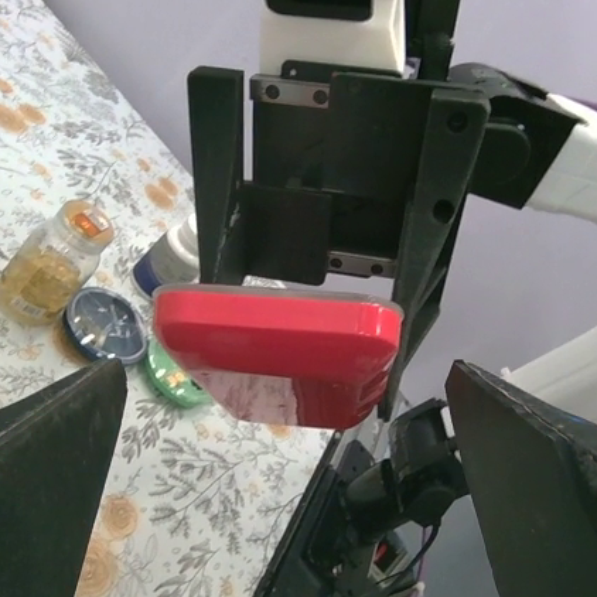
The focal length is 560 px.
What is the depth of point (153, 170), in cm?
70.0
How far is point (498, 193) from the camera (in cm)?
31.1
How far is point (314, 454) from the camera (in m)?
0.581
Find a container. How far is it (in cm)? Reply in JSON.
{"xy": [58, 256], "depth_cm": 37.9}
